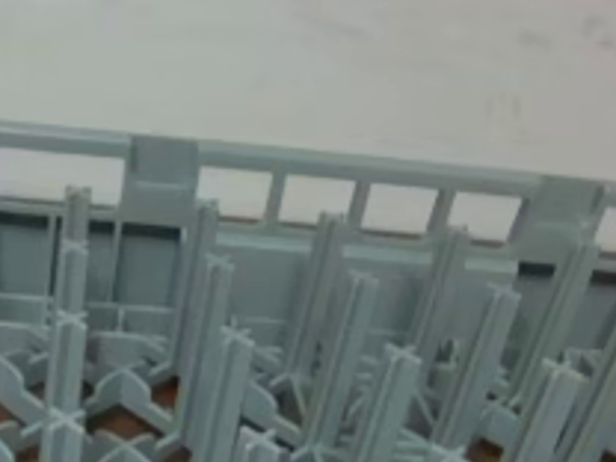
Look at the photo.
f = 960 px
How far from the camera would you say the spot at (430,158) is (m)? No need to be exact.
0.64 m
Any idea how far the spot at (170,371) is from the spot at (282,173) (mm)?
106 mm
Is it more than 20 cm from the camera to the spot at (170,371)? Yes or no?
yes
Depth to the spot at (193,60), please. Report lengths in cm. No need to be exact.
59 cm
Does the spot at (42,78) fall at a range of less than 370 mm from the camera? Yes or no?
no
